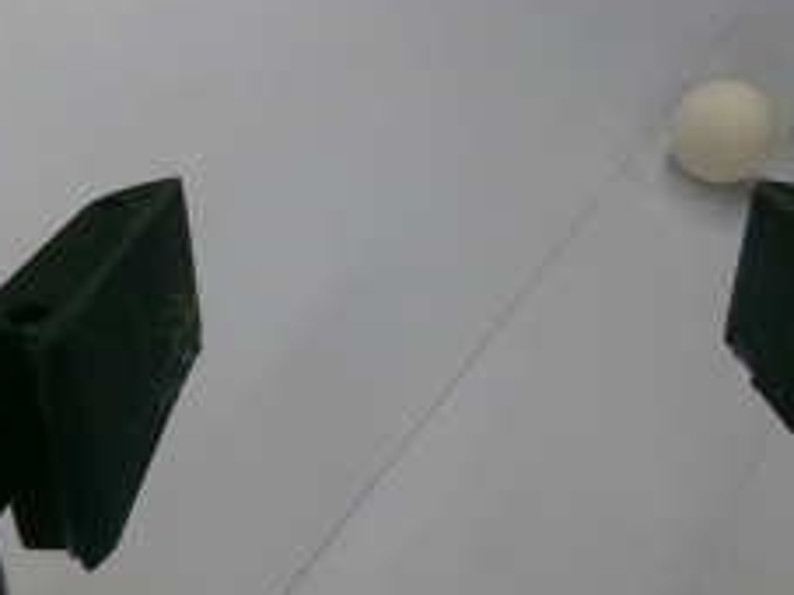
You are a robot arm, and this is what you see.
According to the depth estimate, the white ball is 28.4 cm from the camera.
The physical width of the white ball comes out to 3.8 cm.
